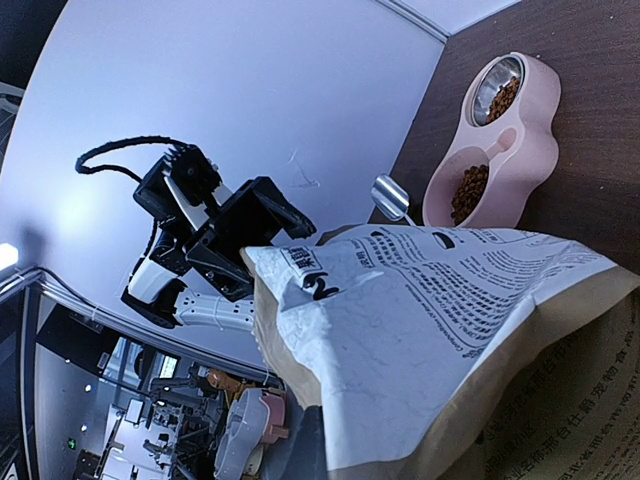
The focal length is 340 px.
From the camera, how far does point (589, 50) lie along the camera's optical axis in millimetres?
294

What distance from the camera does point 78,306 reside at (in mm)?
698

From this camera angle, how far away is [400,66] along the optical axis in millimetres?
769

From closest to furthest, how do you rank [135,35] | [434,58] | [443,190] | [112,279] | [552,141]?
[552,141] < [443,190] < [135,35] < [112,279] < [434,58]

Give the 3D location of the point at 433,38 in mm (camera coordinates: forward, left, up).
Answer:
(770, -291, 532)

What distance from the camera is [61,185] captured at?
637 mm

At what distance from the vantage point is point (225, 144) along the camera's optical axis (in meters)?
0.718

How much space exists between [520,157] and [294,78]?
22.21 inches

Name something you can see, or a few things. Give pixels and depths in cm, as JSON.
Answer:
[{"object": "pink bowl", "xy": [530, 150], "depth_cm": 31.9}, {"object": "pet food", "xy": [470, 187], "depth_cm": 40.9}]

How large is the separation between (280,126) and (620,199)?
669mm

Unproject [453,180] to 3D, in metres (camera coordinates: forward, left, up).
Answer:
(0.462, -0.185, 0.082)

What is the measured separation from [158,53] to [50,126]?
32.0 centimetres

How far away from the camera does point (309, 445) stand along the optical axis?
0.225ft

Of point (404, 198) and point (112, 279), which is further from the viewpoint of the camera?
point (112, 279)

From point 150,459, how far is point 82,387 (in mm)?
1441

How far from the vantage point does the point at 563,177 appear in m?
0.304

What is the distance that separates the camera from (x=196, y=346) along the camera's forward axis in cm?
79.6

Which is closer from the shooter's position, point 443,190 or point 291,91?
point 443,190
